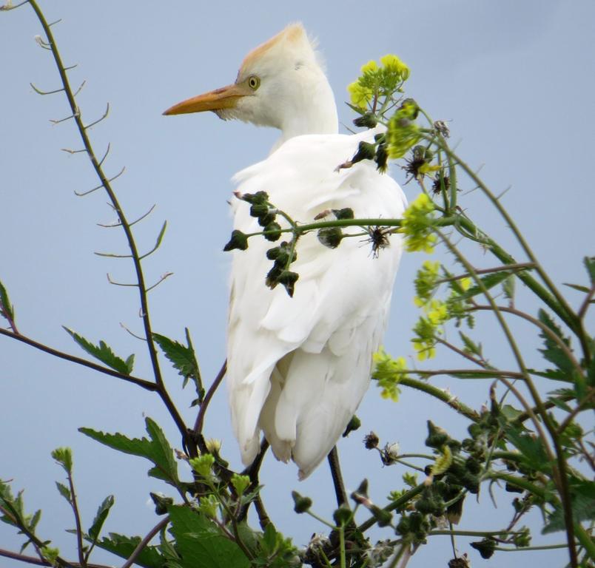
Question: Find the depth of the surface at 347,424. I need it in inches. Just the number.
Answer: 43.9

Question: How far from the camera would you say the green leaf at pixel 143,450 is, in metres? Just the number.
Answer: 0.897

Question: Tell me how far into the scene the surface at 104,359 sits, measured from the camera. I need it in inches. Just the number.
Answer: 37.5

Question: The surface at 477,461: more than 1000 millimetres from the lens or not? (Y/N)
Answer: N

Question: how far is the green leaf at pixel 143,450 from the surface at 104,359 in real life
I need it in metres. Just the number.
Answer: 0.090

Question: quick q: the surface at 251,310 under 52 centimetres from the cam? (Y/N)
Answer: N

